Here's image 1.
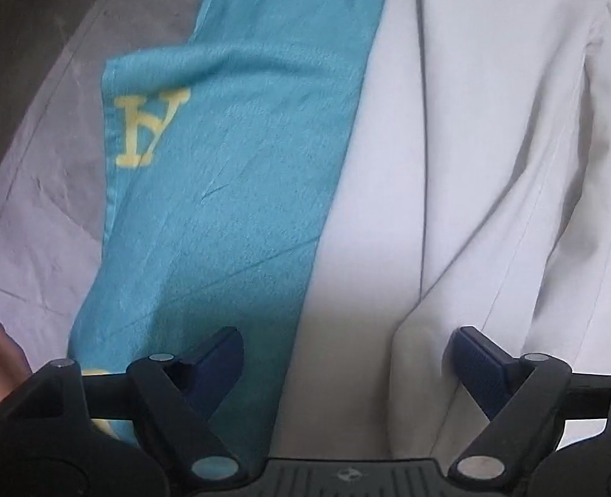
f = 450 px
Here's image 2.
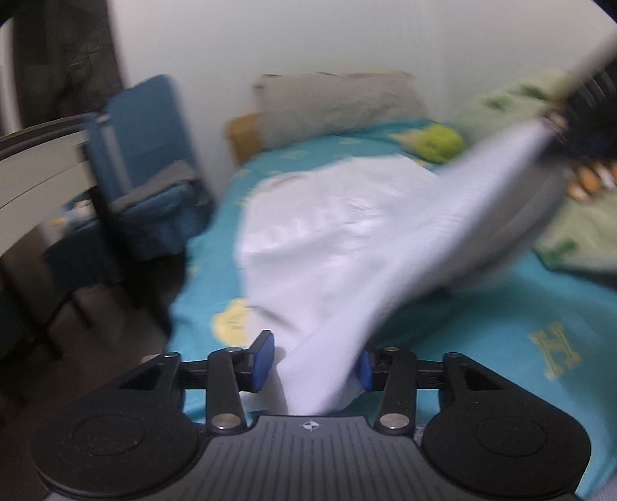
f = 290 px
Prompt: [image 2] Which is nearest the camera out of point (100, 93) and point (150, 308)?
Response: point (150, 308)

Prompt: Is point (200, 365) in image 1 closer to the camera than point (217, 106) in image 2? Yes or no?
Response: yes

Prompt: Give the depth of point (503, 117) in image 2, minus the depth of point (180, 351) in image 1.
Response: 5.7 inches

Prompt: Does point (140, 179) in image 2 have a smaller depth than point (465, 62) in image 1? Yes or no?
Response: no

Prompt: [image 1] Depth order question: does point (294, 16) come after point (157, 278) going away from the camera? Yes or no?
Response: yes

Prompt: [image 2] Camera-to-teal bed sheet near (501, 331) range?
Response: 8.0 inches

